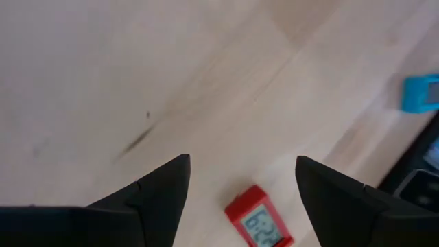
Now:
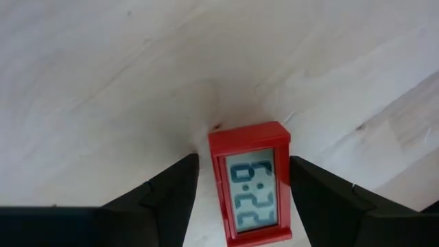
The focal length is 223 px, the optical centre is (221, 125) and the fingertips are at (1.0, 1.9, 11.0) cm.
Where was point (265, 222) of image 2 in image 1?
[276, 240]
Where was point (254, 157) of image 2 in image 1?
[255, 211]
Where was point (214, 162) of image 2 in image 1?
[236, 226]
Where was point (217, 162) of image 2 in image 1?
[237, 225]
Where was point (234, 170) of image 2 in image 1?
[247, 223]
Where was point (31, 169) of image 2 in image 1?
out of view
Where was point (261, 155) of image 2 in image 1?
[258, 208]
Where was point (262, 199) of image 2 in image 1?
[268, 229]
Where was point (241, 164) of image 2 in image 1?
[249, 218]
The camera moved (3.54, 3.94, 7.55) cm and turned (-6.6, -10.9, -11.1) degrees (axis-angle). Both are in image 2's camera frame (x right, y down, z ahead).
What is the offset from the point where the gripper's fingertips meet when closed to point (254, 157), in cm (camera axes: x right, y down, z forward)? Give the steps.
In image 1: (255, 211)
Lens distortion: small
Corrected for the turn = (255, 211) rotated by (6.6, 10.9, 11.1) degrees = (283, 194)
Disparity in y = 194 - 157 = 37 px
Pixels from centre = 194 - 125 = 69 px
Depth = (focal length × move down - pixels from centre × move ahead) / disparity = (223 × 3.94 - 69 × 7.55) / 37 = (878.62 - 520.95) / 37 = 357.67 / 37 = 9.7 cm
Right of the camera = (x - centre x) × depth / focal length = (254 - 221) × 9.7 / 223 = 1.4 cm
Down from the camera = (y - centre y) × depth / focal length = (157 - 125) × 9.7 / 223 = 1.4 cm
From the fingertips = (right, down, depth) - fingertips = (1.4, 1.4, 9.7) - (1.0, 1.9, 11.0) = (0.4, -0.5, -1.3) cm
Between the fingers? yes
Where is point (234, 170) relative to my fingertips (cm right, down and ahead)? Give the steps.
In image 1: (247, 223)
Lens distortion: small
Corrected for the turn = (247, 223) rotated by (6.6, 10.9, 11.1) degrees = (272, 204)
Disparity in x = 272 - 234 = 38 px
Pixels from centre = 272 - 221 = 51 px
Depth = (focal length × move right - pixels from centre × move ahead) / disparity = (223 × 3.54 - 51 × 7.55) / 38 = (789.42 - 385.05) / 38 = 404.37 / 38 = 10.6 cm
Right of the camera = (x - centre x) × depth / focal length = (234 - 221) × 10.6 / 223 = 0.6 cm
Down from the camera = (y - centre y) × depth / focal length = (170 - 125) × 10.6 / 223 = 2.1 cm
From the fingertips = (right, down, depth) - fingertips = (0.6, 2.1, 10.6) - (1.0, 1.9, 11.0) = (-0.4, 0.2, -0.4) cm
Between the fingers? yes
